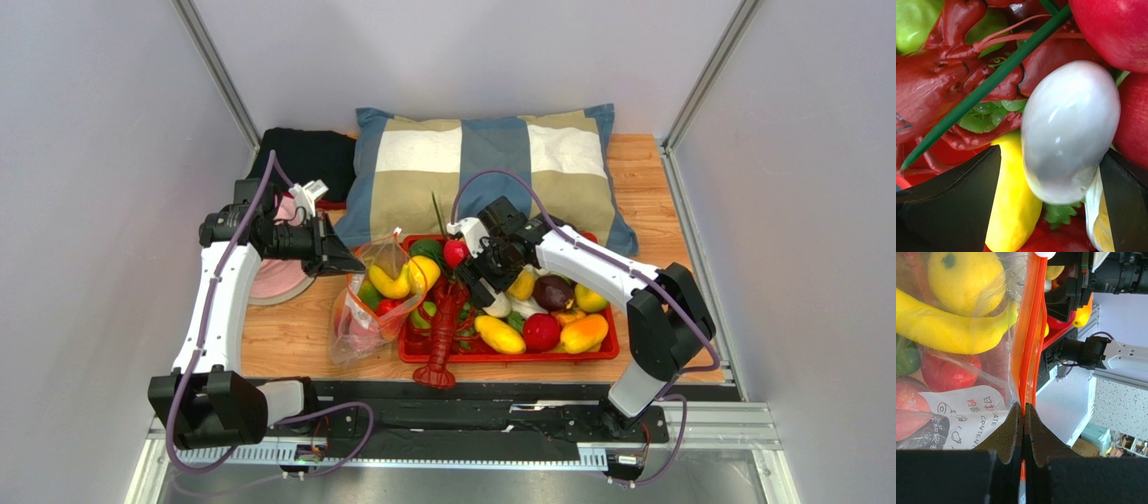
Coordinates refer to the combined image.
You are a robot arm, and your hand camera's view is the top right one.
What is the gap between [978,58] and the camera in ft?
0.437

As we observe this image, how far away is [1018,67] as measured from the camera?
0.447 feet

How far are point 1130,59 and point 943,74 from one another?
0.316 ft

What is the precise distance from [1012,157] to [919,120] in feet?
0.236

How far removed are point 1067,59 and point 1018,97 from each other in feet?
0.132

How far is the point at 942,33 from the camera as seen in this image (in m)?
0.133

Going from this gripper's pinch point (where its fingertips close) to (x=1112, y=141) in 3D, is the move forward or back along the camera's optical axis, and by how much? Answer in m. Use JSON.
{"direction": "back", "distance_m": 0.024}

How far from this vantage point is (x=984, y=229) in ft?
0.386

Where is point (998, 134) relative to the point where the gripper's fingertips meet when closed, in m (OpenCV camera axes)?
(-0.035, -0.010, 0.028)

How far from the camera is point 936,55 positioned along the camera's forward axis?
134mm

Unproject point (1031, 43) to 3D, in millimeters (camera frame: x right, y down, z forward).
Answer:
(5, -41, 111)

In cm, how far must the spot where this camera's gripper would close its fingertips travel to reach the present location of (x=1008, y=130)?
4.3

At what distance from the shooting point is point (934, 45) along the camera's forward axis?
13.7 centimetres

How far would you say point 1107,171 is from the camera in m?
0.119

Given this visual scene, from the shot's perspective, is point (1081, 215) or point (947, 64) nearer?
point (947, 64)

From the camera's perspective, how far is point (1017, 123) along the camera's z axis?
0.175 meters

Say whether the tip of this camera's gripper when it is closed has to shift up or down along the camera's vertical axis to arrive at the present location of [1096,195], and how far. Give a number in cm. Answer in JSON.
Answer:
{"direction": "down", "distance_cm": 2.8}

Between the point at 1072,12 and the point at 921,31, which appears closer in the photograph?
the point at 1072,12

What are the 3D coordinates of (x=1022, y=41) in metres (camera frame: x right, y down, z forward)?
(0.001, -0.048, 0.127)

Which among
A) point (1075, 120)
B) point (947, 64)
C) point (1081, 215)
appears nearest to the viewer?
point (1075, 120)

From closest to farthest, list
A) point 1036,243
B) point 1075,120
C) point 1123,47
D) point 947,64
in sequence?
point 1123,47 < point 1075,120 < point 947,64 < point 1036,243

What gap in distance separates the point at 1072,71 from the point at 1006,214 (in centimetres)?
13.5

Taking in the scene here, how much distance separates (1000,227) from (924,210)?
14.4 centimetres

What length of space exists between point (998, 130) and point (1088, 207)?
0.086 m

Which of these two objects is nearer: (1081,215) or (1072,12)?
(1072,12)

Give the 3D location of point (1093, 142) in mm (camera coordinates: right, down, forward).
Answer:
(35, 8, 108)

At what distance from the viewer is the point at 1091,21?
0.079 m
